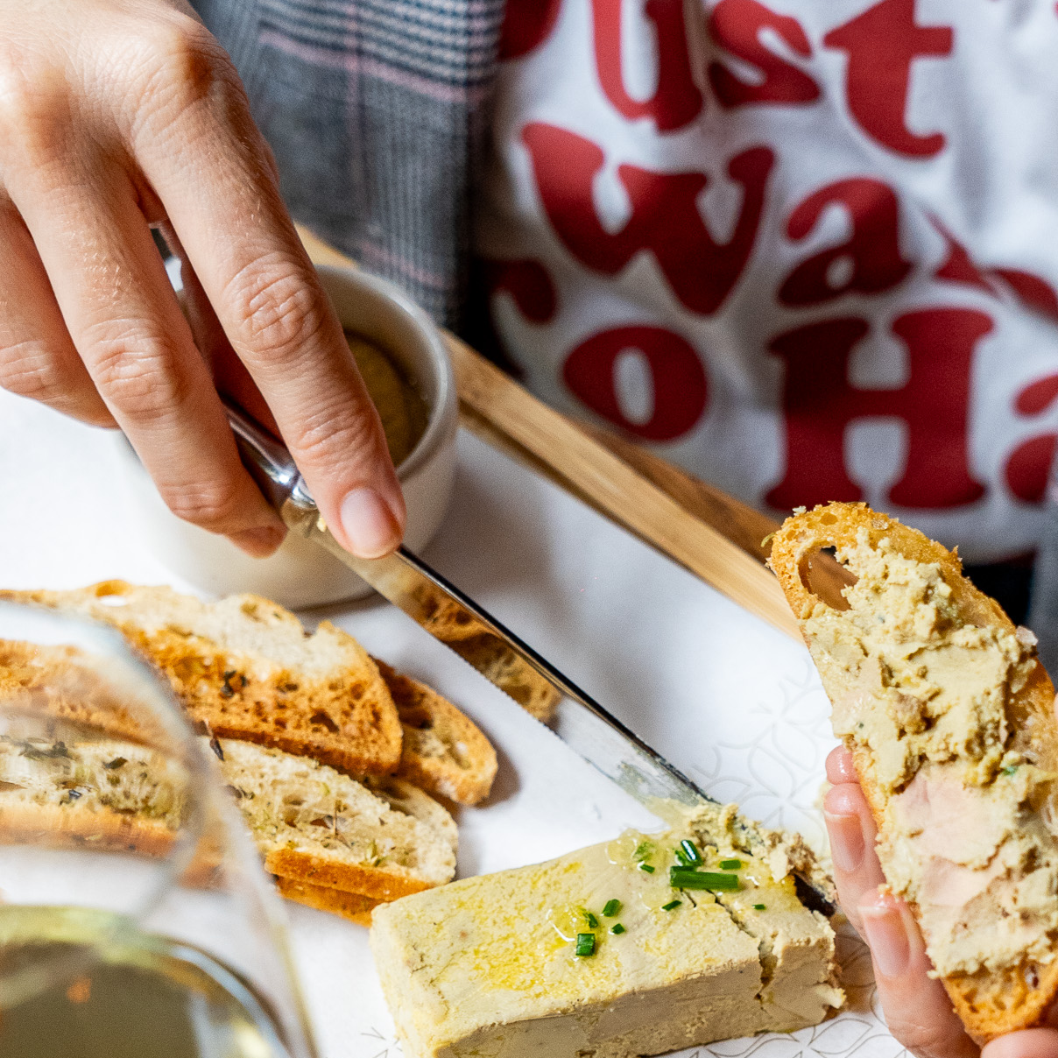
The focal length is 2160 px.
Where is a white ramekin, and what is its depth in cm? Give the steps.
Location: (301, 555)
Endpoints: (205, 591), (441, 340)
Size in the image = √((441 − 205)² + (591 − 340)²) = 345 px
Physical size ≈ 7.8 cm
Depth = focal length × physical size ÷ size in the image = 2160 × 7.8 ÷ 345 = 48.8 cm
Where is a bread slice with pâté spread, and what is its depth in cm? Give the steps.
Location: (948, 756)
Endpoints: (857, 504), (1046, 1009)
Size in the image = √((1046 − 857)² + (1009 − 504)²) = 539 px
Physical size ≈ 9.7 cm
Depth = focal length × physical size ÷ size in the image = 2160 × 9.7 ÷ 539 = 38.9 cm
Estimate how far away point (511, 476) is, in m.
0.53
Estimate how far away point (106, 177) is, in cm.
42.4
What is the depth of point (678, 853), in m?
0.46
